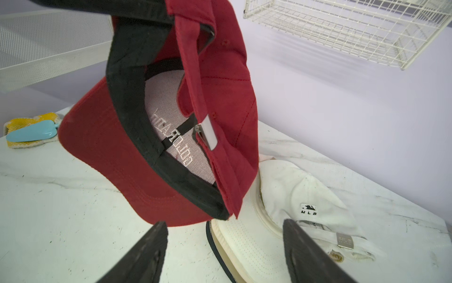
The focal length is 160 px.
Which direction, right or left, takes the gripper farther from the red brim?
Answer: right
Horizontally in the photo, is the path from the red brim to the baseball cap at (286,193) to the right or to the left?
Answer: right
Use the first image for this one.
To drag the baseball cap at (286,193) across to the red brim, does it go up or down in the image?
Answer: up
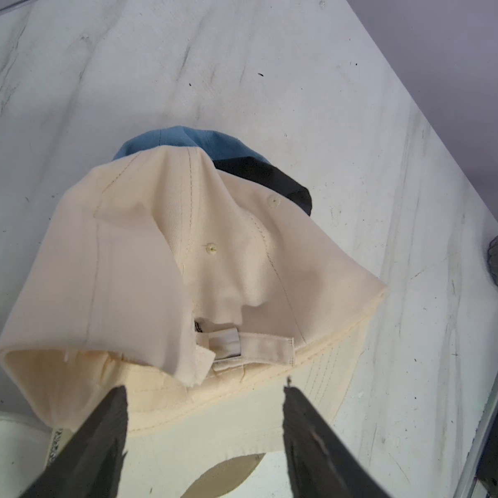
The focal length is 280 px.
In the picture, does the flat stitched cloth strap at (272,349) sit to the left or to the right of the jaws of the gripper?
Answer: right
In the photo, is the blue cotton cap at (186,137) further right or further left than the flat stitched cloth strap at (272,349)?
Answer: left
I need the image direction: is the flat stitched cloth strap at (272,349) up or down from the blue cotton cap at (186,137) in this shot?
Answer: down
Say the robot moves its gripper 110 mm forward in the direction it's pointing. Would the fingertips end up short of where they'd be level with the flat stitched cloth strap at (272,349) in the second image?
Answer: no
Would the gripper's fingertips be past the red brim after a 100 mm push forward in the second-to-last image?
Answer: yes
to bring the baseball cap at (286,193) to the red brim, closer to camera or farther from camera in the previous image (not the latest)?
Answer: closer
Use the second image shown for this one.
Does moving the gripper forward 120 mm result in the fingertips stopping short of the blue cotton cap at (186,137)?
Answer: yes
